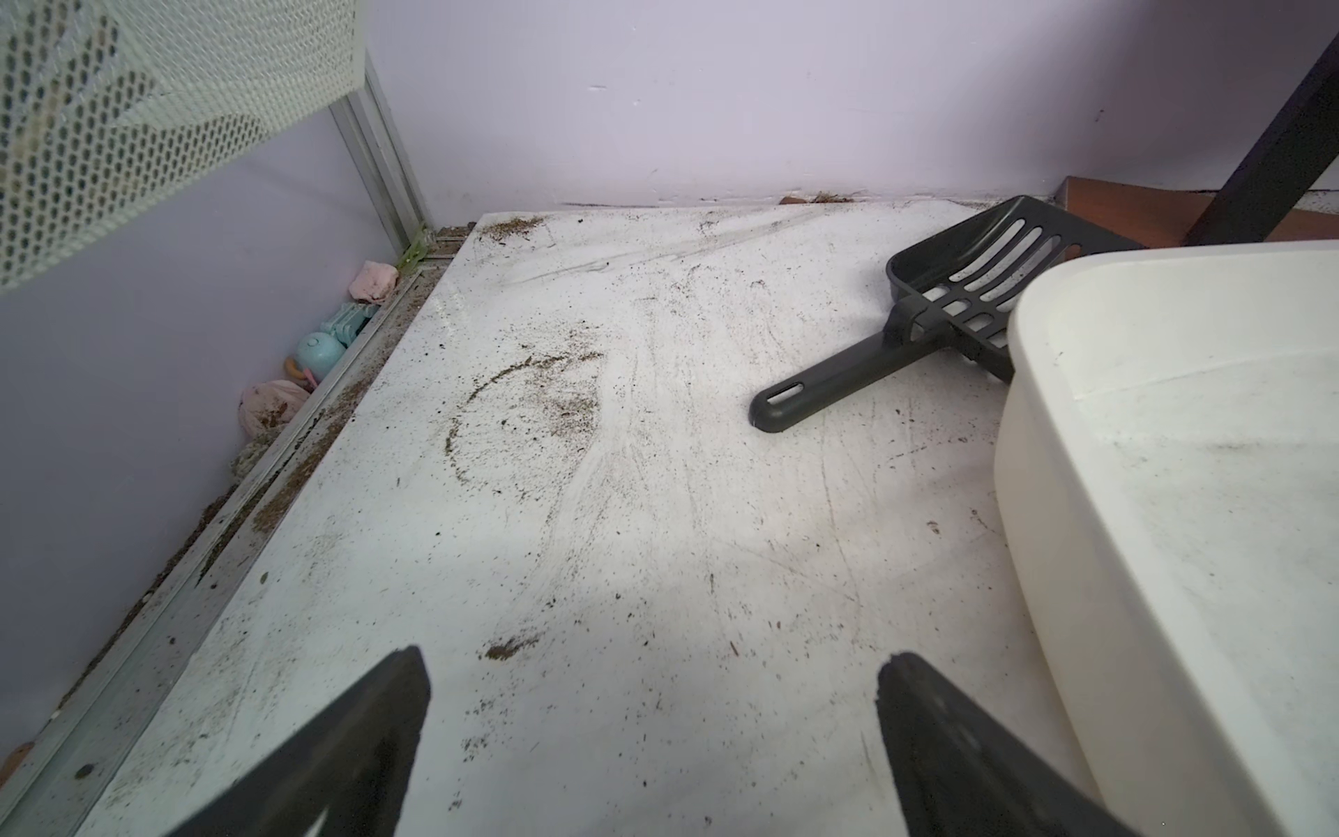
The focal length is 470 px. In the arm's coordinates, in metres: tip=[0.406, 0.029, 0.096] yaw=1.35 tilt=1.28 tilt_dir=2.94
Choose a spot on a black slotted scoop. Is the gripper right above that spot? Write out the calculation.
Black slotted scoop: pixel (959, 277)
Going straight down, the gripper lands at: (676, 776)
Offset right in the picture ≈ 0.196 m
Offset up in the picture ≈ 0.250 m
Picture right, in the arm's axes = (cos(yaw), sin(yaw)) = (cos(1.35), sin(1.35)) = (0.219, 0.976)
Picture up, in the arm's axes = (-sin(yaw), cos(yaw)) = (-0.976, 0.219)
Move = offset right * picture right + offset up * picture up = 0.196 * (0.219, 0.976) + 0.250 * (-0.976, 0.219) = (-0.201, 0.246) m
Goal = tip + move = (0.406, 0.029) + (-0.201, 0.246) = (0.205, 0.275) m
Distance to move = sqrt((-0.201)^2 + 0.246^2) = 0.318 m
Lined up (within 0.02 m)? 0.318 >= 0.02, so no
